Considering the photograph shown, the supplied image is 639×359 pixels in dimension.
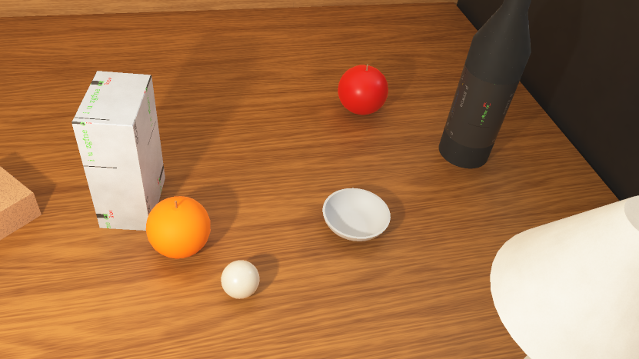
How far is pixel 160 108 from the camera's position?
0.879 metres

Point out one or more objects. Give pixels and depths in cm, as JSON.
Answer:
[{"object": "box", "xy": [121, 148], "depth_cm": 61.0}, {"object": "ball", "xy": [240, 279], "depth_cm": 61.9}, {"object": "bowl", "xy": [356, 214], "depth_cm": 75.1}]

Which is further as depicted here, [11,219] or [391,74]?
[391,74]

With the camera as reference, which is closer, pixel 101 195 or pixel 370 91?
pixel 101 195

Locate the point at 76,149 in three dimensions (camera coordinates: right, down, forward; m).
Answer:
(-0.340, -0.042, 0.796)

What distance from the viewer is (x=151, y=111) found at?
669mm

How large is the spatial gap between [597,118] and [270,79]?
51.9cm

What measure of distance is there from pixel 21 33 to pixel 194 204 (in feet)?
1.885

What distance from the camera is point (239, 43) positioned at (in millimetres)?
1033

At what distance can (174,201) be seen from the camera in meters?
0.639

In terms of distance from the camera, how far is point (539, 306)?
367mm

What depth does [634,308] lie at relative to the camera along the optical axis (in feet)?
1.105

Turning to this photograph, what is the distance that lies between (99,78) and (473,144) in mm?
501

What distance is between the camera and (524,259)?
0.392m

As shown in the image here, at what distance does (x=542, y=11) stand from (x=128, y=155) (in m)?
0.726

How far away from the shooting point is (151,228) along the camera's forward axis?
64.1 cm

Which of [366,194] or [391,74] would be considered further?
[391,74]

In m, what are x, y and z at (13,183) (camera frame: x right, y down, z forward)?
(-0.368, 0.005, 0.684)
